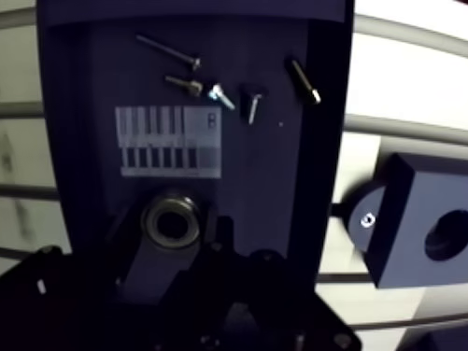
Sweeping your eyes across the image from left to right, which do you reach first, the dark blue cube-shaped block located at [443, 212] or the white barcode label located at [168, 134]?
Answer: the white barcode label
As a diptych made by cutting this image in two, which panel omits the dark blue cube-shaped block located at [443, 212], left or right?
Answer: left
